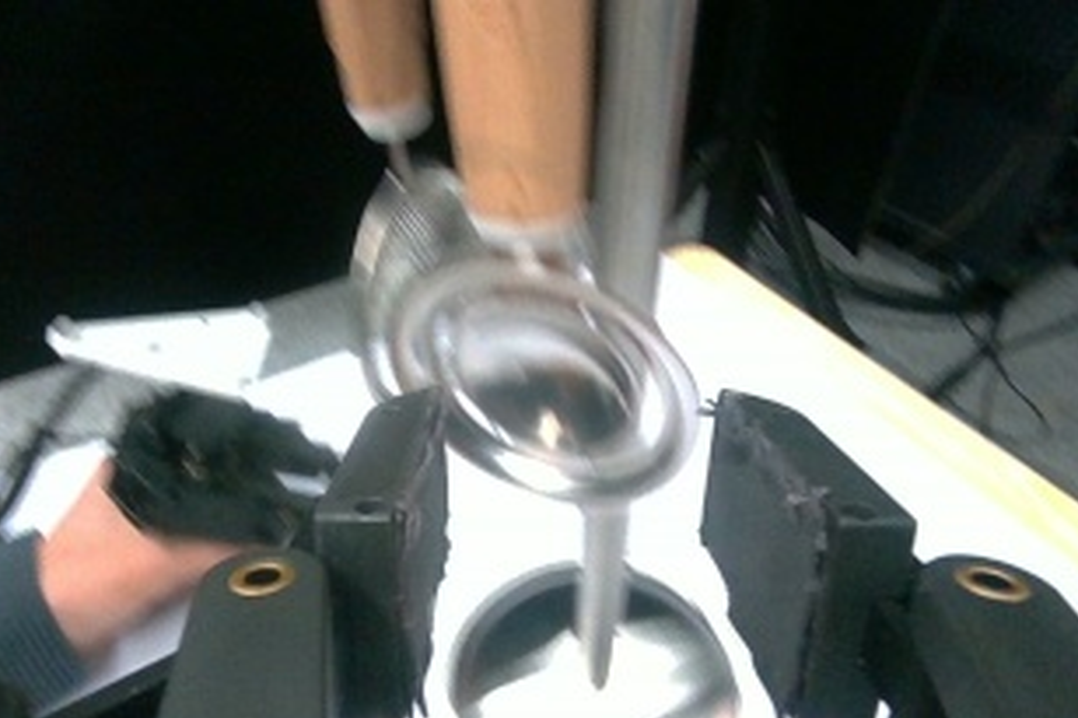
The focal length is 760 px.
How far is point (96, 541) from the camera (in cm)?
34.0
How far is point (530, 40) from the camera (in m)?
0.112
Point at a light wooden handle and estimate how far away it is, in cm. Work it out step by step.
Location: (397, 103)
Edge pixels: (340, 72), (424, 68)
Apparent size = √((424 − 340)² + (72 − 68)²) = 84 px
Real size ≈ 1.8 cm
Distance = focal length × real size / apparent size = 760 × 1.8 / 84 = 16.3 cm
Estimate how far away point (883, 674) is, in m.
0.072
